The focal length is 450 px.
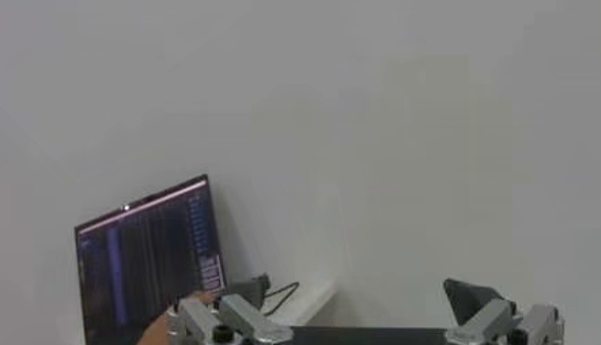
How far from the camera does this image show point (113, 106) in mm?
950

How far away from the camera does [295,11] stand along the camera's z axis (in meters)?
0.753

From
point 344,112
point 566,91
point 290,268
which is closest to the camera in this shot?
point 566,91

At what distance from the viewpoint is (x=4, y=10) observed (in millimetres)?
1045

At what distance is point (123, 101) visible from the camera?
938 mm

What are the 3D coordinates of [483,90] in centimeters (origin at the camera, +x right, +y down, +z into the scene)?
(27.2, -12.2, 64.2)

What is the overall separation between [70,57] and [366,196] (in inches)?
27.55

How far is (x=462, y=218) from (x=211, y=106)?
491 millimetres

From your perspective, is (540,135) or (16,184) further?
(16,184)

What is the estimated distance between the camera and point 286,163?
797 millimetres

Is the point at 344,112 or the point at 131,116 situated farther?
the point at 131,116

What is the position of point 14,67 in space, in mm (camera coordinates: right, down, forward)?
(-638, -236, 1057)

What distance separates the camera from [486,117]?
64.4 cm

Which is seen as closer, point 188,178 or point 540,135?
point 540,135

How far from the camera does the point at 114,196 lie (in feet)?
3.215

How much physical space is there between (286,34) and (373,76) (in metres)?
0.171

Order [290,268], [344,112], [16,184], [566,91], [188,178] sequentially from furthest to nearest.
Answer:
1. [16,184]
2. [188,178]
3. [290,268]
4. [344,112]
5. [566,91]

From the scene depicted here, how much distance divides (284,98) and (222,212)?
0.830ft

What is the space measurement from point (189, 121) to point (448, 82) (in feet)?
1.588

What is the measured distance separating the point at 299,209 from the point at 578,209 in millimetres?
442

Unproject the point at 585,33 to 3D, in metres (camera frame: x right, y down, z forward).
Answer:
(0.389, -0.191, 0.576)

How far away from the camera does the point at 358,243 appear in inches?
29.74

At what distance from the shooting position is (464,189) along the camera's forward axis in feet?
2.199
